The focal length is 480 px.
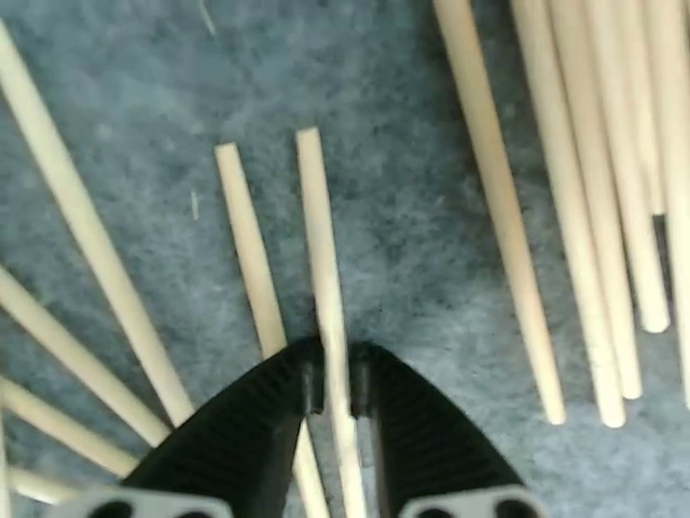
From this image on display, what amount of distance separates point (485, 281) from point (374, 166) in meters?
0.036

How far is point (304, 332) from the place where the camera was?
0.115 meters

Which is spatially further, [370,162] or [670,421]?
[670,421]

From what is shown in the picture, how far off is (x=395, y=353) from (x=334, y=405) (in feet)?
0.066

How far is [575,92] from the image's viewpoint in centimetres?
9.1

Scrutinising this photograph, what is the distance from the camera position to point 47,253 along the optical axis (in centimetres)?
10.8

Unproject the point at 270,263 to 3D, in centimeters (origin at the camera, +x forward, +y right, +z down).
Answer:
(10.8, -2.0, 0.1)

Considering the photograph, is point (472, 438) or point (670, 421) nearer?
point (472, 438)

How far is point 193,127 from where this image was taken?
0.097 metres

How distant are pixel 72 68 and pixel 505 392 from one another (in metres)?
0.118

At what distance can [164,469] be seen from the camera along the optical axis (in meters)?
0.081

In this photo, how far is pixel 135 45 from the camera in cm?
9.1

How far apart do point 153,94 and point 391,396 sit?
0.250 feet

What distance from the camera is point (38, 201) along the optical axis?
10.4 cm

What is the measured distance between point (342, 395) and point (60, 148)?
0.268 feet

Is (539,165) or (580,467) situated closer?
(539,165)

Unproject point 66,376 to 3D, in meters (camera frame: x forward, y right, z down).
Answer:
(0.122, -0.073, 0.029)

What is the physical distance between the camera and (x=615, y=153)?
9.6cm

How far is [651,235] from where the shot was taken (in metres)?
0.103

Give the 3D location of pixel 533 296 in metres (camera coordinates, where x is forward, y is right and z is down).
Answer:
(0.106, 0.038, 0.008)

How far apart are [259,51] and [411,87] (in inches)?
1.16
